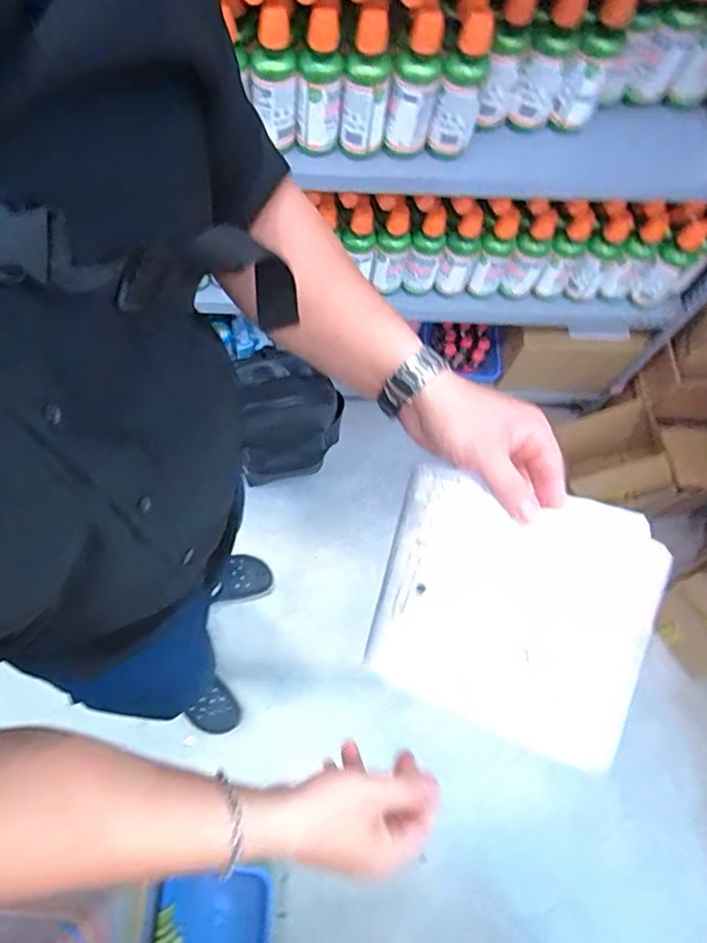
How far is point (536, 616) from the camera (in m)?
0.36
